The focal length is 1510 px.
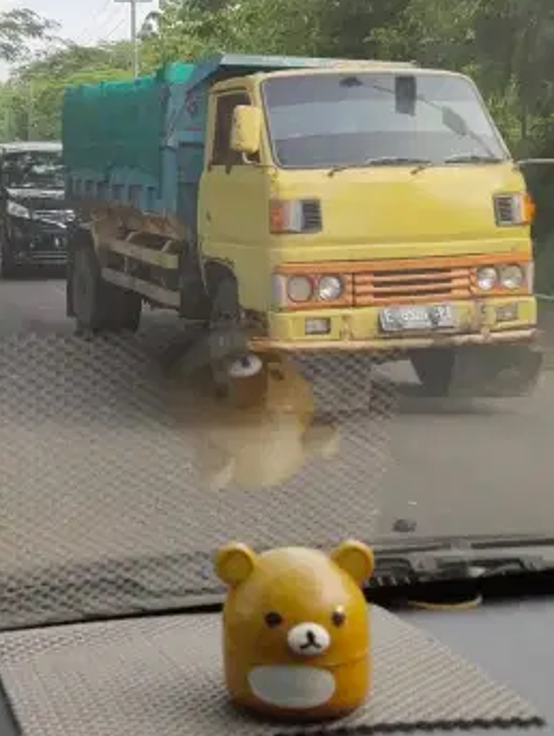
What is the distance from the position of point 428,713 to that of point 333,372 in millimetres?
5461

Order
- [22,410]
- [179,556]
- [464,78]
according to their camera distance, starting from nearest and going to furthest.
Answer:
[179,556], [22,410], [464,78]

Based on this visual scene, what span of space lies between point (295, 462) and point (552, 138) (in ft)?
13.7

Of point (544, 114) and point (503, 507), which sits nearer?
point (503, 507)

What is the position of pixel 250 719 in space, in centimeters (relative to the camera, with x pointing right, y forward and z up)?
(-5, 267, -60)

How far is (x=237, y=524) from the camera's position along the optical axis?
4956 millimetres

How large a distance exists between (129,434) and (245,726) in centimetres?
358

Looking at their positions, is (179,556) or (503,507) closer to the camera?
(179,556)

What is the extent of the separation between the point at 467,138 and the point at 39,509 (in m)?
5.50

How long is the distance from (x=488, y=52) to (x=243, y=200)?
3.79 meters

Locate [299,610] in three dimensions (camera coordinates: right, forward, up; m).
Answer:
(0.04, 2.60, -0.40)

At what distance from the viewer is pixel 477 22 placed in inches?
486

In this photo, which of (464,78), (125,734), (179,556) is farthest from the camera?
(464,78)

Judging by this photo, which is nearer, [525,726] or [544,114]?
[525,726]

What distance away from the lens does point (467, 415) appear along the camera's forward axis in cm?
915

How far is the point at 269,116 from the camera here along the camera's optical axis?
916cm

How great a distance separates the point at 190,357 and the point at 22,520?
4434mm

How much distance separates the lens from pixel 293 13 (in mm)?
11555

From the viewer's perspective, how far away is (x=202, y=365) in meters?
8.61

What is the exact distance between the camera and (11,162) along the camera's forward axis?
18.7 m

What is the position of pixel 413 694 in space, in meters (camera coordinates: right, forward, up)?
(0.25, 2.87, -0.59)

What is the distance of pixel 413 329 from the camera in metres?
8.70

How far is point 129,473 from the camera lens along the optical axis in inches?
229
